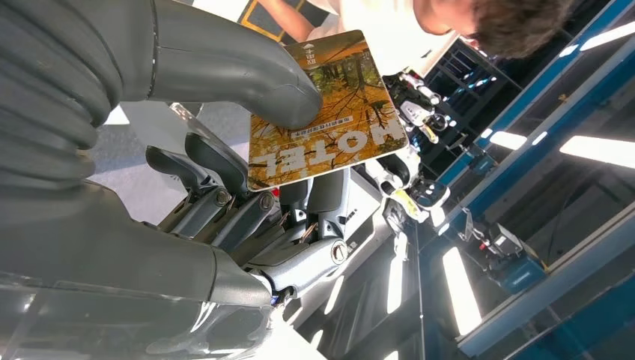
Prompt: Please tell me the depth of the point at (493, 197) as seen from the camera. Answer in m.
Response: approximately 4.06 m

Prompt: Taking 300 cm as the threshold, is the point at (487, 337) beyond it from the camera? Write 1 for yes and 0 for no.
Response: 0

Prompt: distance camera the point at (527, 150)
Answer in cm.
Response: approximately 377 cm

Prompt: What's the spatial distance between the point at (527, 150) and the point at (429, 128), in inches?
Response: approximately 46 in

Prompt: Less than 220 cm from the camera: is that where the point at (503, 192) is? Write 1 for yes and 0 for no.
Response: 0

